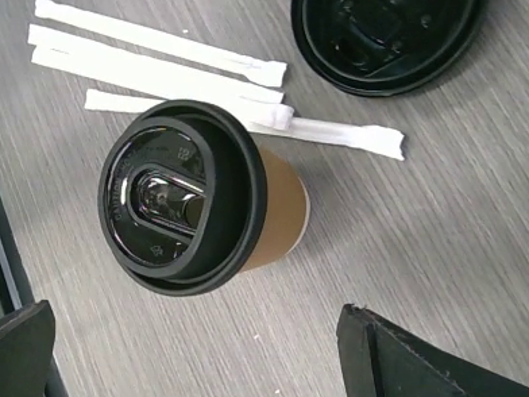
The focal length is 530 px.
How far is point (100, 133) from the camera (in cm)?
38.9
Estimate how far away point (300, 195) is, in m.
0.285
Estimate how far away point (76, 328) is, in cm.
40.5
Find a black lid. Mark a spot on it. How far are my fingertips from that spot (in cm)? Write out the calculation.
Where the fingertips would meet: at (195, 318), depth ≈ 14.9 cm
Black lid: at (387, 6), depth ≈ 25.9 cm
Ahead = object depth - fingertip depth = 25.9 - 14.9 = 11.0 cm
Right of the fingertips ≈ 9.3 cm
Down from the fingertips ≈ -14.1 cm
Total distance = sqrt(ahead^2 + right^2 + down^2) = sqrt(11.0^2 + 9.3^2 + (-14.1)^2) = 20.2 cm
